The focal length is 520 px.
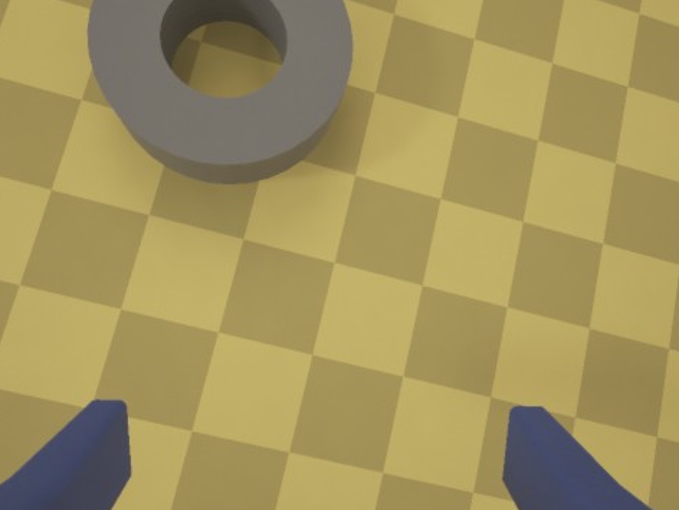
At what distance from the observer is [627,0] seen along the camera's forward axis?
17.4 centimetres

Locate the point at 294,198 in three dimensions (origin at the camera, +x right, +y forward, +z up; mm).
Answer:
(-13, 149, 16)

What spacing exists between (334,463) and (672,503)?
10.1 centimetres

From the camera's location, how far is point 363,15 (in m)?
0.16

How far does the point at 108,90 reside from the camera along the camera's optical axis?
0.12 metres

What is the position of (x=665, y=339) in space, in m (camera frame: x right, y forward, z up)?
(0.100, 0.161, -0.026)

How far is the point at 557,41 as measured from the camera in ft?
0.55

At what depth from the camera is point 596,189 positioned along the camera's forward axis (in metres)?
0.16

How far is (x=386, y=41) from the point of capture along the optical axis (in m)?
0.16

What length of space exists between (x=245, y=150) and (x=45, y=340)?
72 mm

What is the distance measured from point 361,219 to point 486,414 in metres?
0.07

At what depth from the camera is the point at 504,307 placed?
0.15m

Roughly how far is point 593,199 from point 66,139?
15.6 cm

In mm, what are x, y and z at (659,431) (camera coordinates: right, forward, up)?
(95, 157, -52)

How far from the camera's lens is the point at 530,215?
15.9 centimetres

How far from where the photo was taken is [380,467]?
0.14m

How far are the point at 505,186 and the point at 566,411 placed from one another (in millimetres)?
68
